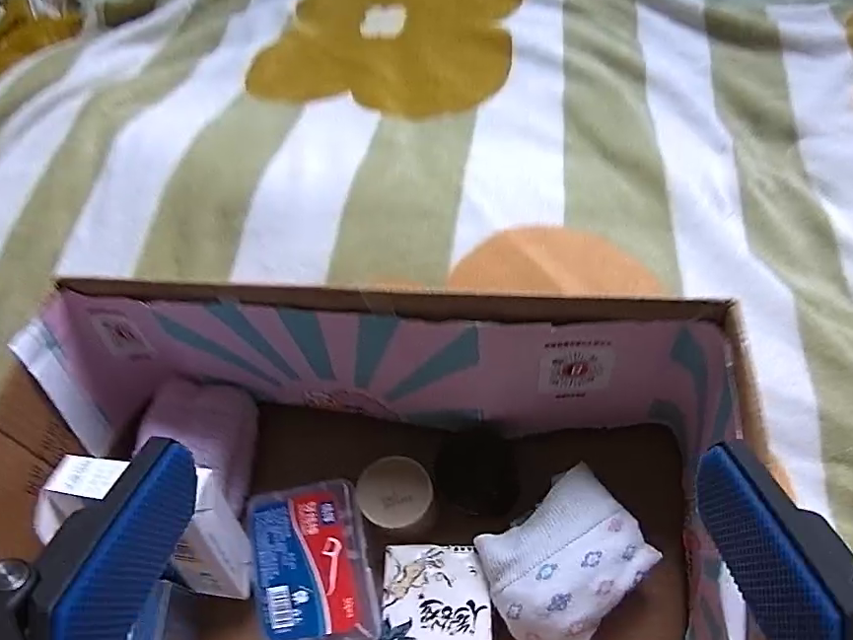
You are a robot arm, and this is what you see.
Operator: Depth check: which is nearer the camera, the green striped blanket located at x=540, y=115 or the open cardboard carton?
Robot: The open cardboard carton sits closer.
Operator: From this vantage point, how far off is the dark roll in cm?
Robot: It's about 26.6 centimetres away.
Operator: What's the dark roll's width in cm?
Robot: Approximately 3.9 centimetres.
Operator: Give an estimate of the distance between the round cap located at x=397, y=489 and the printed tissue pack located at x=439, y=613. (in cm)
Robot: Around 6.0 centimetres, point to point.
